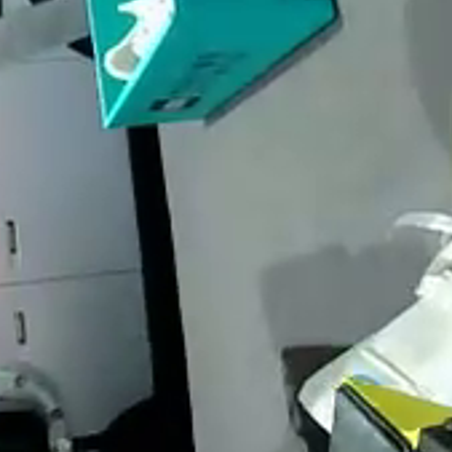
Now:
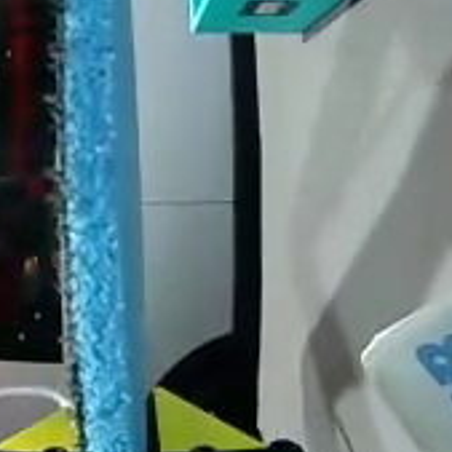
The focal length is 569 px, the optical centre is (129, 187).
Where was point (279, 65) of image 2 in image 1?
[183, 150]
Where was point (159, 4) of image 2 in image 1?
[57, 79]
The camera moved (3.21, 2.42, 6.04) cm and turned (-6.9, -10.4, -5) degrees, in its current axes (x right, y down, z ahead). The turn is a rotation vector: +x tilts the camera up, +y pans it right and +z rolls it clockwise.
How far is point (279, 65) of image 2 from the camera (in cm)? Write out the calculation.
Same point in image 1: (183, 150)
Lens distortion: too large to triangulate
Estimated depth: about 78.5 cm
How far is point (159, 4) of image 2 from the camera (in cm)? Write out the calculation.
Same point in image 1: (57, 79)
Lens distortion: too large to triangulate
Estimated depth: about 259.9 cm
